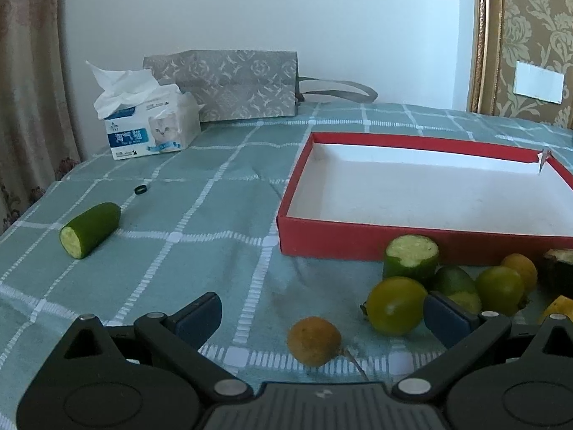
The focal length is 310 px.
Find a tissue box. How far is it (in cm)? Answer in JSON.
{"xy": [146, 130], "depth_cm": 38.4}
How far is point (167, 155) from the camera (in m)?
0.41
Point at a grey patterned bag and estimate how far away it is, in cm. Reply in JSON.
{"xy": [238, 84], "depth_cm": 49.1}
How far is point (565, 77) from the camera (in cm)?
60.9
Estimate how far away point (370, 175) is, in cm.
33.3
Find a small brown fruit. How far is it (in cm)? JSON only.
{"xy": [314, 341], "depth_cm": 14.6}
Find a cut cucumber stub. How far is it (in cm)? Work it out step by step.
Pixel: (410, 262)
Edge pixels: (384, 254), (438, 260)
Apparent span = sqrt((438 - 384)^2 + (260 - 254)^2) = 54 px
Physical span ≈ 3.3 cm
Distance from the camera = focal length * physical span / apparent span = 310 * 3.3 / 54 = 18.9 cm
